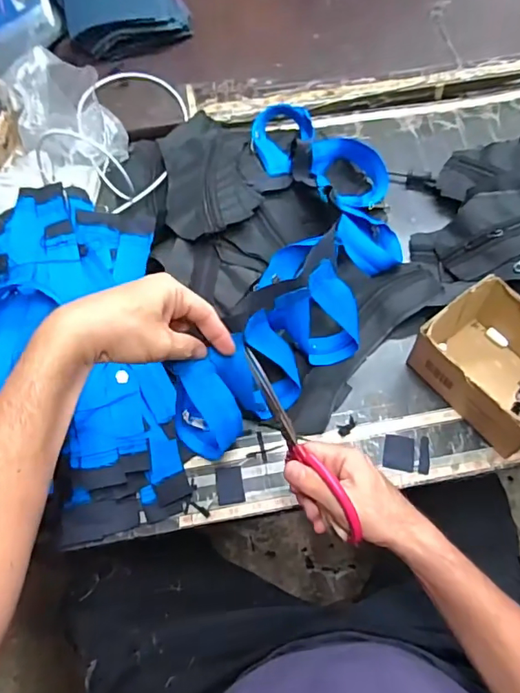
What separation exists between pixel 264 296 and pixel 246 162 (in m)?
0.254

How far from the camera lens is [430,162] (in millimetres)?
764

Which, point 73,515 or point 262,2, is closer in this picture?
point 73,515

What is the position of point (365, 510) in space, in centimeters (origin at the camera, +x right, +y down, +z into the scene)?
(9.4, 14.7, 41.3)

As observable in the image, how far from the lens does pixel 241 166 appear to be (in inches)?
27.55

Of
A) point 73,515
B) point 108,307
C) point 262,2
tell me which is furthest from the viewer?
point 262,2

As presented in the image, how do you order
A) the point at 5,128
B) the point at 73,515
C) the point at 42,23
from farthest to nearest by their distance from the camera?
the point at 42,23, the point at 5,128, the point at 73,515

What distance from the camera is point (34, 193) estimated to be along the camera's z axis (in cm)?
68.7

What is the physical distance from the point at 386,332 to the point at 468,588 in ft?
1.030

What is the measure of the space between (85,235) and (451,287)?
46.0cm

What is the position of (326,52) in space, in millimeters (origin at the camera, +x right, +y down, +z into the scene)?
(118, -483, 889)

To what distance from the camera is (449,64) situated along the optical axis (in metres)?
0.831

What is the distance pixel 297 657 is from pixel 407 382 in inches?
12.98

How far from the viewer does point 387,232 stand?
2.207 feet

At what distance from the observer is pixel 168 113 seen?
81.8 cm

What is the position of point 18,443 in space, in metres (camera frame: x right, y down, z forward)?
(-0.167, 0.071, 0.350)

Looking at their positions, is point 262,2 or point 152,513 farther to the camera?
point 262,2

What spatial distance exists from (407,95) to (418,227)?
0.853ft

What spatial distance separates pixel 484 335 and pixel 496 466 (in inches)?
6.61

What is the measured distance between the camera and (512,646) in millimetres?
368

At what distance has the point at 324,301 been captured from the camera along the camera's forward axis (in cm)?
54.4

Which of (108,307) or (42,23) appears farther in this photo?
(42,23)

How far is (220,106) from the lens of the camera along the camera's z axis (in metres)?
0.820
